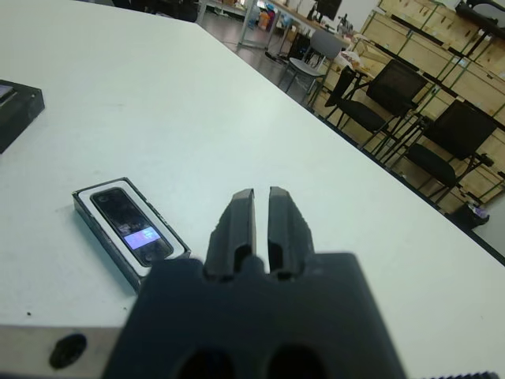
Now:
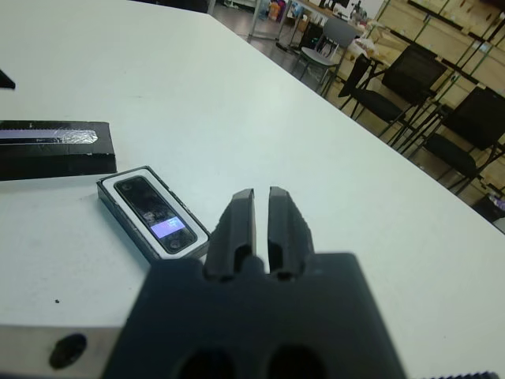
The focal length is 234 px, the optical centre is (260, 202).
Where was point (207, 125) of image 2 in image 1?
[189, 135]
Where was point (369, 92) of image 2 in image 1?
[354, 103]
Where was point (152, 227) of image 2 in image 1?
[127, 239]
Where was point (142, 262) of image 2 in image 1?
[116, 275]
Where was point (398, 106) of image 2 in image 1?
[382, 116]
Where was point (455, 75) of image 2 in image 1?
[436, 88]
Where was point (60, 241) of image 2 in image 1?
[33, 253]
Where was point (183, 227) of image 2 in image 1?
[159, 238]
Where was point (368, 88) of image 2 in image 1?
[353, 98]
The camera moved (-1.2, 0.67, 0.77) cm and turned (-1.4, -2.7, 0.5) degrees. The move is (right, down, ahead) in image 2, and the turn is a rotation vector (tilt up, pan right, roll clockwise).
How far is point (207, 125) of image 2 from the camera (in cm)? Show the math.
In image 1: (189, 135)
Lens distortion: small
With the camera's turn undone = (189, 135) rotated by (1.4, 2.7, -0.5) degrees = (200, 130)
Disparity in x = 200 - 207 = -7 px, too small to triangulate
Depth by eye ≈ 36.0 cm
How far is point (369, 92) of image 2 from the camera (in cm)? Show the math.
In image 1: (354, 103)
Lens distortion: small
With the camera's turn undone = (354, 103) rotated by (1.4, 2.7, -0.5) degrees = (367, 93)
Disparity in x = 367 - 369 = -2 px, too small to triangulate
Depth by eye ≈ 218.1 cm
